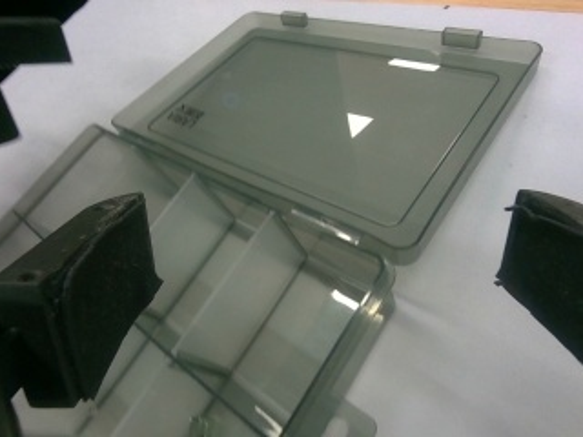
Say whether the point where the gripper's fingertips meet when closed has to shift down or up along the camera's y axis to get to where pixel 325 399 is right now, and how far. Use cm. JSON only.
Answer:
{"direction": "down", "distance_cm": 4.6}

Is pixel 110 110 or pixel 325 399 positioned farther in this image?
pixel 110 110

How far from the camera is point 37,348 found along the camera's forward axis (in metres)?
0.063

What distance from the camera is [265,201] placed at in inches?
6.10

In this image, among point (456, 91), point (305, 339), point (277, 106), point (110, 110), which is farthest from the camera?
point (110, 110)

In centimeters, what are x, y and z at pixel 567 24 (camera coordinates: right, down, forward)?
(14.3, -10.1, 20.1)

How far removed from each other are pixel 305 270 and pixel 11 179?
0.270m

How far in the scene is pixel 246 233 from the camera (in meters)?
0.203

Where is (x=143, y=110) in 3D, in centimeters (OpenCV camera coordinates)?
(-11.1, -8.1, 29.8)

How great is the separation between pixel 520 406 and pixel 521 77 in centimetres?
15.0

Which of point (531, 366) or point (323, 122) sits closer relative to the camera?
point (531, 366)

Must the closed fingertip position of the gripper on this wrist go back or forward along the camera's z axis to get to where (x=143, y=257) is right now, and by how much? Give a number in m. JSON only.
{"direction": "back", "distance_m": 0.023}

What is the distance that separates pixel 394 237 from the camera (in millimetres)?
176

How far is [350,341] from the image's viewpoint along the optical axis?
0.122 m

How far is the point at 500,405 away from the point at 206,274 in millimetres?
137

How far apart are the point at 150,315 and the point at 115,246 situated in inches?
4.98

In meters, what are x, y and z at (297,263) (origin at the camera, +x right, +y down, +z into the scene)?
(0.003, 0.020, 0.180)

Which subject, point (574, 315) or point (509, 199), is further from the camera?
point (509, 199)

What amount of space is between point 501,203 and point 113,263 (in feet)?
0.506

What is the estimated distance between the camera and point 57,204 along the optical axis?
0.220m

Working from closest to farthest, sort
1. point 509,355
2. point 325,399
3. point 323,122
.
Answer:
1. point 325,399
2. point 509,355
3. point 323,122

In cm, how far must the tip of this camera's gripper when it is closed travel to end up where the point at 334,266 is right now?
6.7

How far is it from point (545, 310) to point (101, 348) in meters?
0.087

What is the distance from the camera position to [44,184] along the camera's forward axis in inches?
8.81

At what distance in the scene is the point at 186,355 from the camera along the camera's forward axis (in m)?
0.141

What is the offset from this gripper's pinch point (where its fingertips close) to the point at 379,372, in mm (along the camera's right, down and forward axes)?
(23, 50, 38)

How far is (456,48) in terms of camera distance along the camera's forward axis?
8.65 inches
